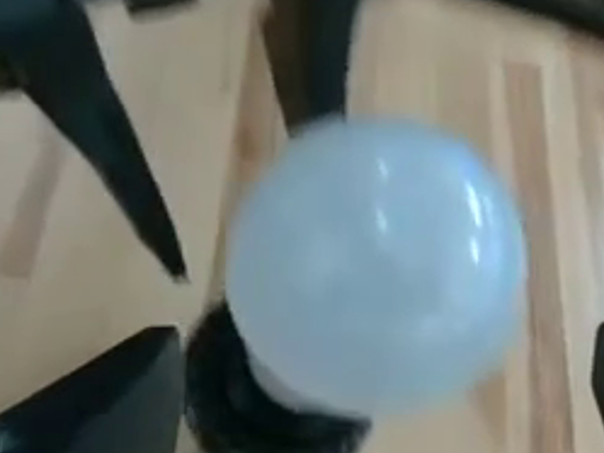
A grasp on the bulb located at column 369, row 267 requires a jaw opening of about six centimetres.
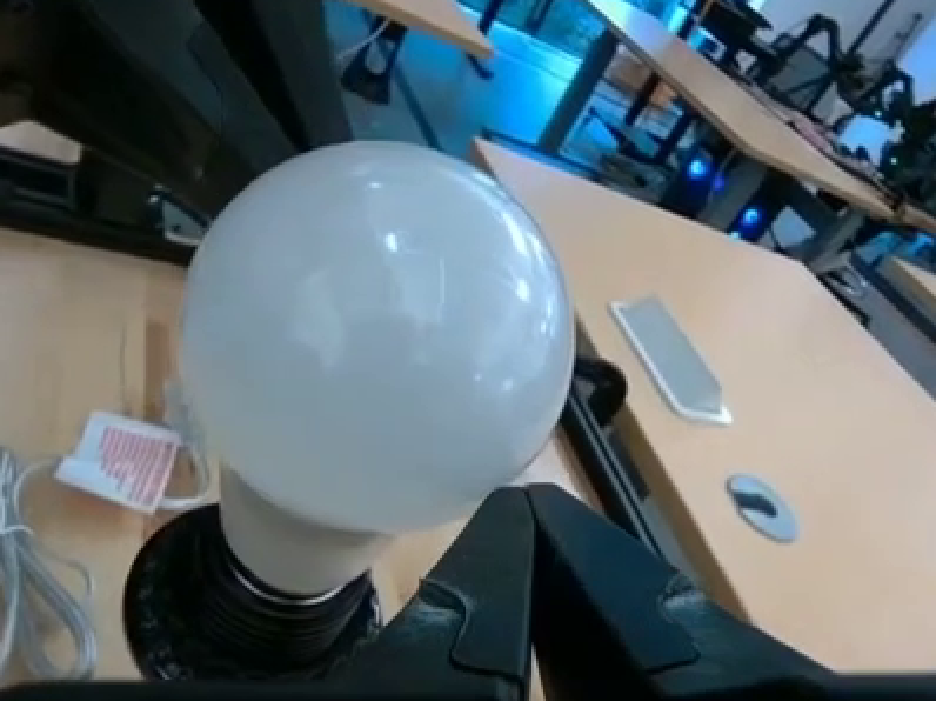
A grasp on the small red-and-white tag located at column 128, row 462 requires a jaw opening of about five centimetres.
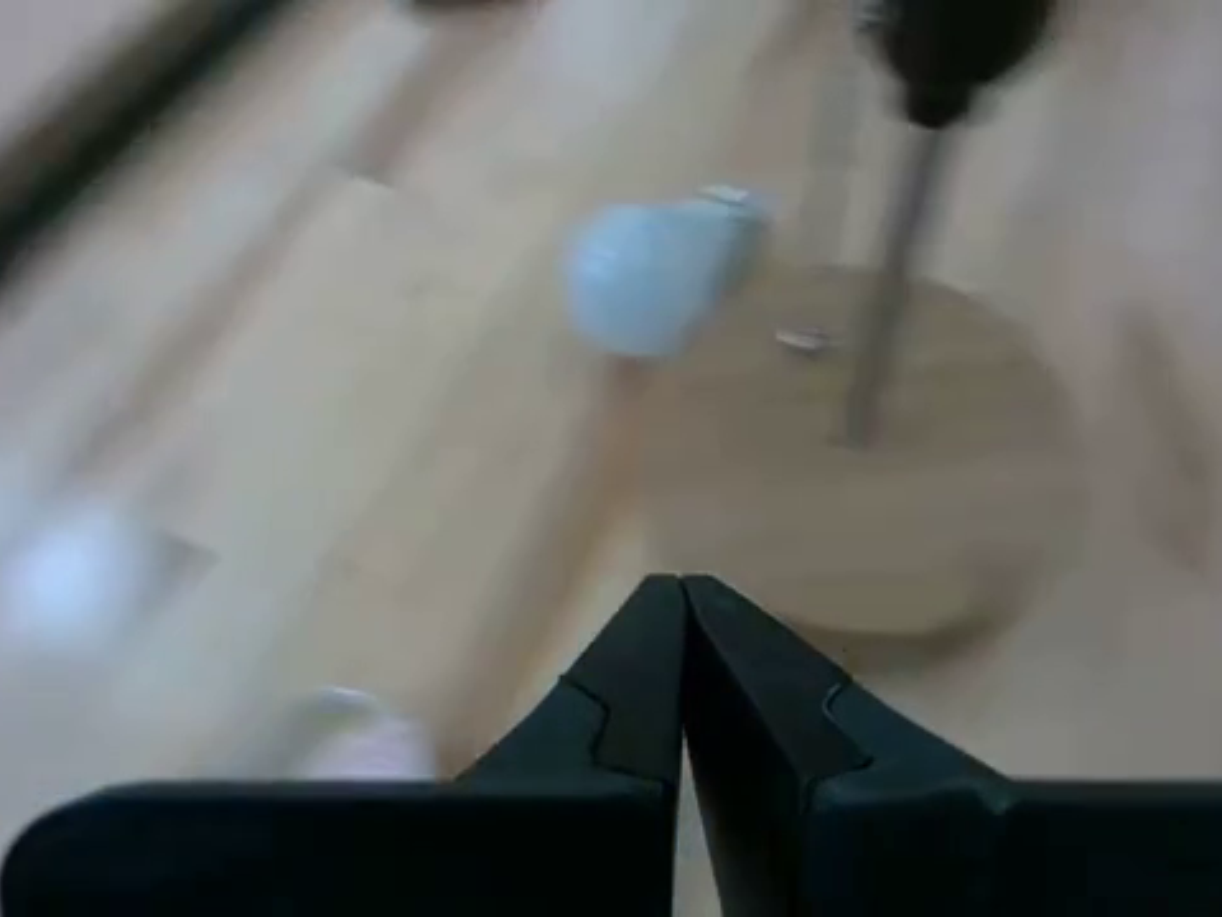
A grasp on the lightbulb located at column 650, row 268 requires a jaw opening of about five centimetres.
